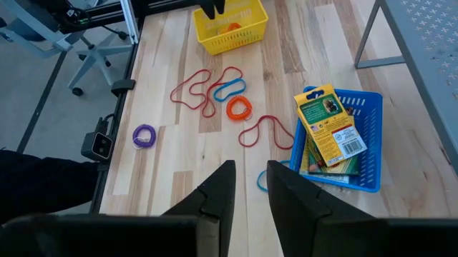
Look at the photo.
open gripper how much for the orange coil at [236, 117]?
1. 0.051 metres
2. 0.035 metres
1

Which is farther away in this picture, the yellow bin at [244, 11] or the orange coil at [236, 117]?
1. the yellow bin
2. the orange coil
1

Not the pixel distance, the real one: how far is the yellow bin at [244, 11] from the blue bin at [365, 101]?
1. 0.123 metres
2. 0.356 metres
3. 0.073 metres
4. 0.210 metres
2

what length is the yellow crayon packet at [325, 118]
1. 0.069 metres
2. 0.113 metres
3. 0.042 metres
2

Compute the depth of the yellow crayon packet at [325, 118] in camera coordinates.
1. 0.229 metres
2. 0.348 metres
2

